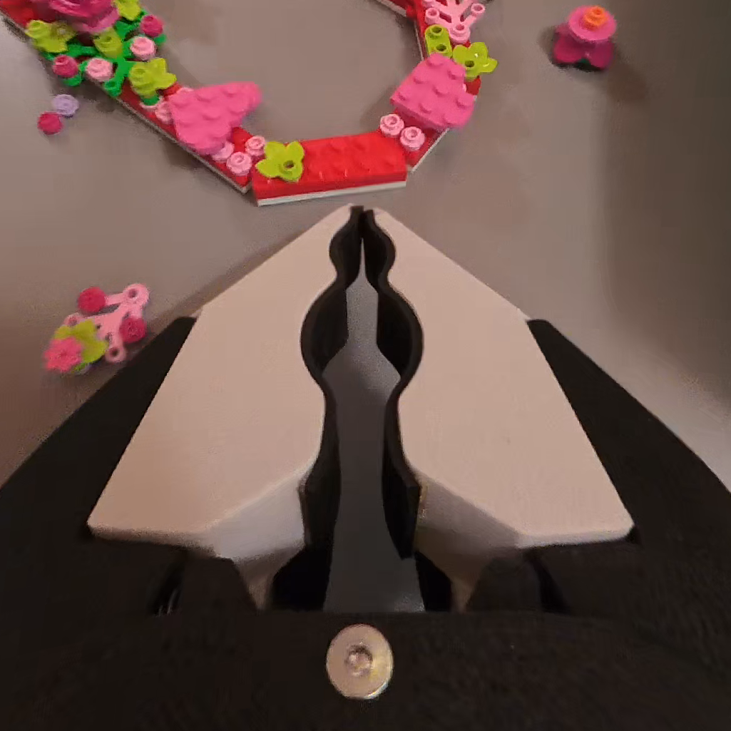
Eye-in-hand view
**What distance separates the surface at [696, 641] from the camera? Reply in plain English.**
Its depth is about 61 mm.

**What is the distance between the surface at [158, 384] and the surface at [3, 191], measured point to point? Reply in plain English.**
My estimate is 143 mm.

**whether the surface at [158, 384] is farther from the viewer than the surface at [3, 191]
Answer yes or no.**
no

**Give me the range from the camera to the surface at [31, 317]. Reply in plain English.**
The camera is 171 mm from the surface at [31, 317].

